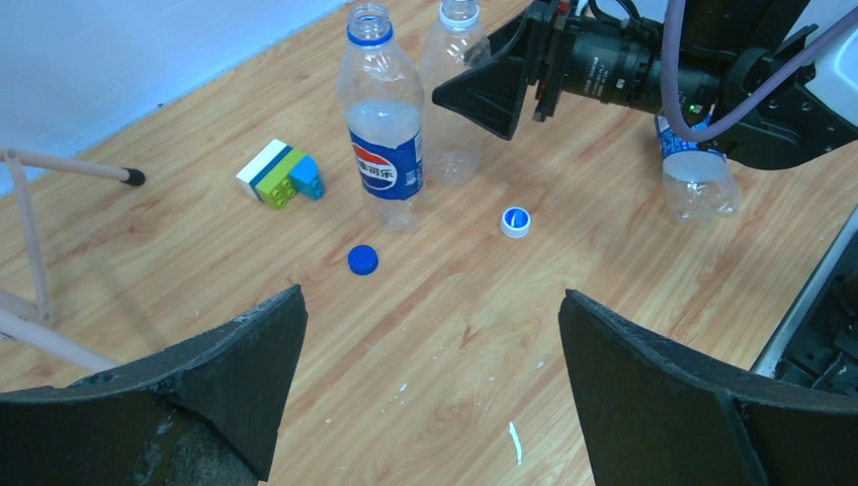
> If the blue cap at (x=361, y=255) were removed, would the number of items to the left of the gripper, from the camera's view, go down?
yes
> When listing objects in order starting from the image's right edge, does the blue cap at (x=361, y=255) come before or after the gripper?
after
